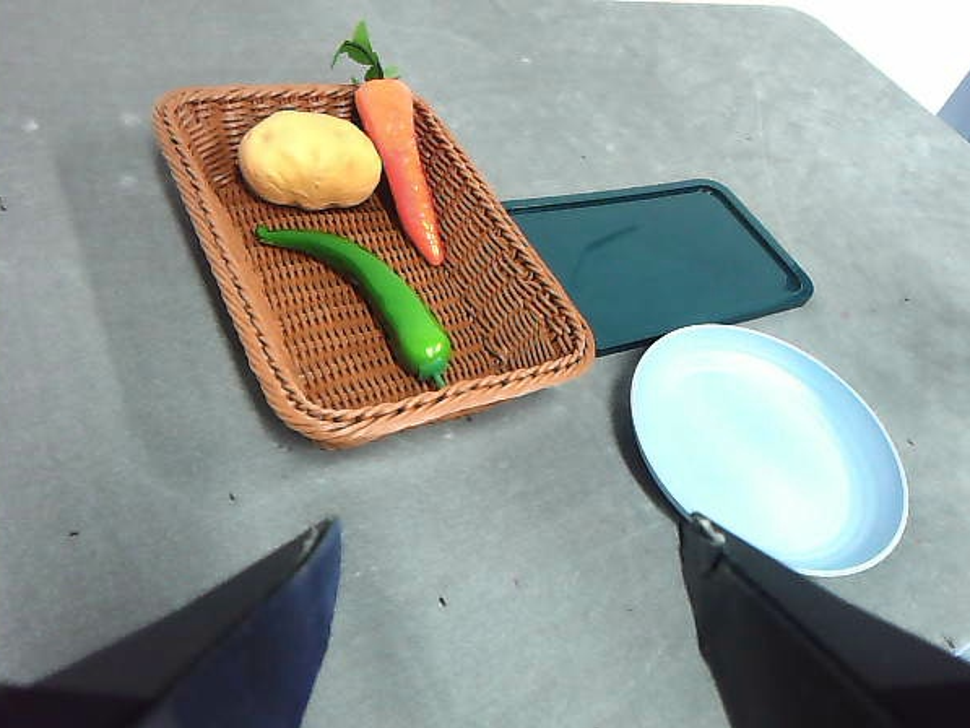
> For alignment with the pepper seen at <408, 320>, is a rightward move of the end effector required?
no
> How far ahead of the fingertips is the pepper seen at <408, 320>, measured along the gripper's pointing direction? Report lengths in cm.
roughly 32.2 cm
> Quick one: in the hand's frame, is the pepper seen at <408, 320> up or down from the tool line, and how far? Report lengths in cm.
down 4.4 cm
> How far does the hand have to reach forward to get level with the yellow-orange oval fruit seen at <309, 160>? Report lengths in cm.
roughly 39.5 cm
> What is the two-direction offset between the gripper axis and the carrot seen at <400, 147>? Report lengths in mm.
left 80 mm, up 50 mm
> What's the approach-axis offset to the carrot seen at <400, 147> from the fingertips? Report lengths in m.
roughly 0.435 m
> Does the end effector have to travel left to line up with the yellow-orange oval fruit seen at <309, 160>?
yes
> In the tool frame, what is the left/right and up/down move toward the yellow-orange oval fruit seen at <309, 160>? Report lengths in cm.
left 13.3 cm, up 4.4 cm
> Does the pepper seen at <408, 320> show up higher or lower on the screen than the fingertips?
higher
